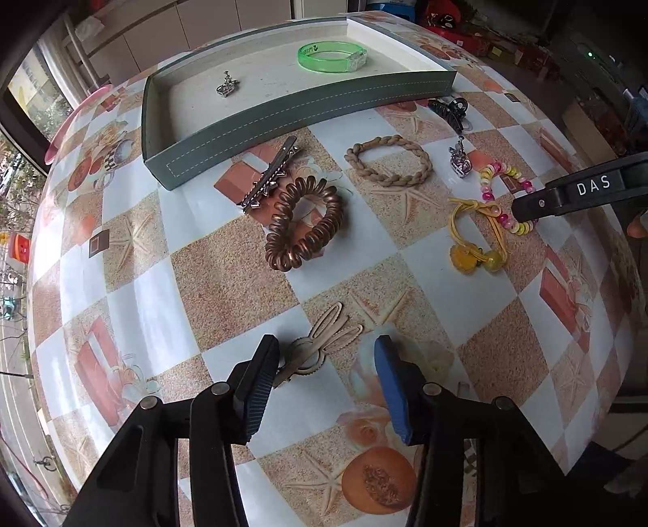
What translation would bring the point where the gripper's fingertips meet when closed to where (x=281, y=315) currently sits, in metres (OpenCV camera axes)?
(-0.024, -0.015, -0.001)

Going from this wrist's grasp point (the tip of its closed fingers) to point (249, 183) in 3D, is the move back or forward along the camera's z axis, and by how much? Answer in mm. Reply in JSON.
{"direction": "forward", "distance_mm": 23}

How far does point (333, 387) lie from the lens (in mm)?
119

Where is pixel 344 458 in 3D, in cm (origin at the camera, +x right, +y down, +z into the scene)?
(1.0, 9.6, 10.7)

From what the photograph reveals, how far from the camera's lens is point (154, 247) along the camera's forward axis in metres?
0.14

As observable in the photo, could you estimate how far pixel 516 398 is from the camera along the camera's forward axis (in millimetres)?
113

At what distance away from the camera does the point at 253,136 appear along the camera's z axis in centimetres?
15.3

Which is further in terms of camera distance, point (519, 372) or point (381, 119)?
point (381, 119)

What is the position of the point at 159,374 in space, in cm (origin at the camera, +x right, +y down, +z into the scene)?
(-9.9, 5.8, 11.6)

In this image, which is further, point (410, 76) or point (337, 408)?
point (410, 76)

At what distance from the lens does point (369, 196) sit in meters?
0.15

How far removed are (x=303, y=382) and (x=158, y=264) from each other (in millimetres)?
117

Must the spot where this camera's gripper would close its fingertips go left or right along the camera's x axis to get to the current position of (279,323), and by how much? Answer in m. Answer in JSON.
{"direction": "left", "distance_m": 0.025}

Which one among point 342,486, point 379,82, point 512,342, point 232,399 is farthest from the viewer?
point 379,82

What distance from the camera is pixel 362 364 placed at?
0.12 metres

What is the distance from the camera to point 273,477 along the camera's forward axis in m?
0.10

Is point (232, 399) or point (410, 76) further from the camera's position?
point (410, 76)

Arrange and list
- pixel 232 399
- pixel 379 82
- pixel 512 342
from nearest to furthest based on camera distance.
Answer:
pixel 232 399 < pixel 512 342 < pixel 379 82

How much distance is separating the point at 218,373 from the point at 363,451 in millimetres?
89

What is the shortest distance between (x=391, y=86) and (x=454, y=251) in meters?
0.15

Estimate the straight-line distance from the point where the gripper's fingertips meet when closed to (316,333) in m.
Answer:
0.009

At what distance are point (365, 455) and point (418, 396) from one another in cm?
6.6

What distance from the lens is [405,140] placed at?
0.526 feet

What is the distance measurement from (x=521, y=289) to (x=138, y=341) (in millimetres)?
256

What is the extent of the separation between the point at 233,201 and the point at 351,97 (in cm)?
12.2

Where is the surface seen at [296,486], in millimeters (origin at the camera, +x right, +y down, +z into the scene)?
(-17, 115, 101)

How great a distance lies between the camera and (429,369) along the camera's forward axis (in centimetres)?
12.1
